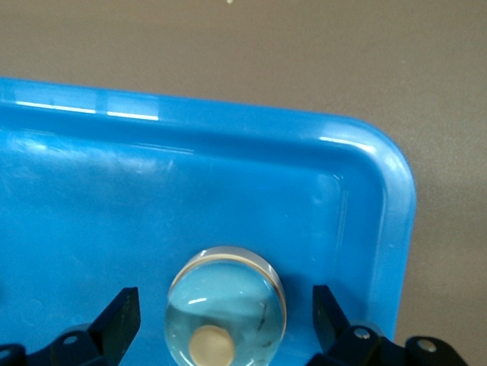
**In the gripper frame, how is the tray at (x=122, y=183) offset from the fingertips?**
The gripper should go 6cm left, 6cm up and 1cm forward.

